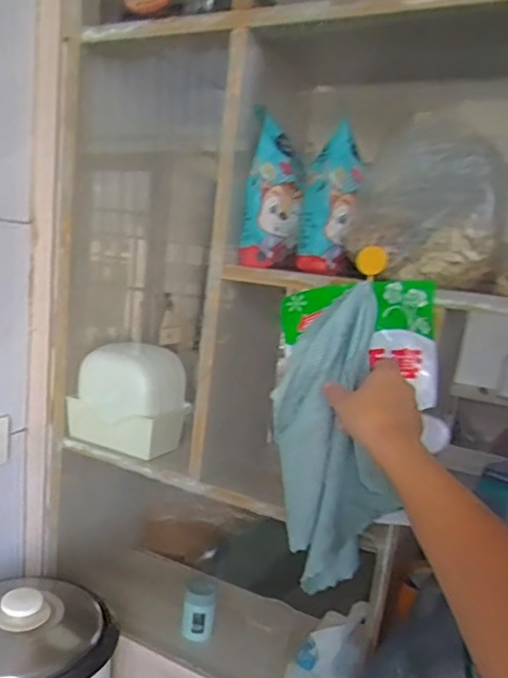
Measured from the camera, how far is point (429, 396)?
610 millimetres

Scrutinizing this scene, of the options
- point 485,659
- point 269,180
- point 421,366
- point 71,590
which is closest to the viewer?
point 485,659

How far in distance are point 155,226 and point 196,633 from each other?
779 mm

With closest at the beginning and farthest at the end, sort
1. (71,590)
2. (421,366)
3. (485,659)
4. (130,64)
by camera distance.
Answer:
(485,659), (421,366), (71,590), (130,64)

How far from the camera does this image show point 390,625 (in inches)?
25.76

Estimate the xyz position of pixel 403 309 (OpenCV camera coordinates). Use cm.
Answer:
(14.9, -2.8, 61.1)

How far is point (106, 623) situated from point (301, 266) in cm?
52.5

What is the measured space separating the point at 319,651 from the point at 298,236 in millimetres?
529

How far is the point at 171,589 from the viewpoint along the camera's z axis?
941 mm

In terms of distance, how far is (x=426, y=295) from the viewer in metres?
0.59

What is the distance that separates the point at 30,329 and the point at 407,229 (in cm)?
52.6

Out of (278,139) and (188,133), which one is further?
(188,133)

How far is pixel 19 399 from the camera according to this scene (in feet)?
2.76

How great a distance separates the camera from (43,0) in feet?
2.53

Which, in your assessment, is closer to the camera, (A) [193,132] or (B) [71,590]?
(B) [71,590]

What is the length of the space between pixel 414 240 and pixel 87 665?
61.0cm

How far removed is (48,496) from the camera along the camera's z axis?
86.9 centimetres

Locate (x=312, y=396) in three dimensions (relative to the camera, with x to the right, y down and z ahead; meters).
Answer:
(0.060, 0.060, 0.612)

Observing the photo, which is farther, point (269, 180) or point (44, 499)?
point (44, 499)

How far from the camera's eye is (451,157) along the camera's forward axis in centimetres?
62.6

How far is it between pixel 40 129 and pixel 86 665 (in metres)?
0.69

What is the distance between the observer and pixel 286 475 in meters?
0.63

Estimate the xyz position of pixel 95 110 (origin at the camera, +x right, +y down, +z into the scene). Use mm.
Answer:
(-305, -432, 1152)
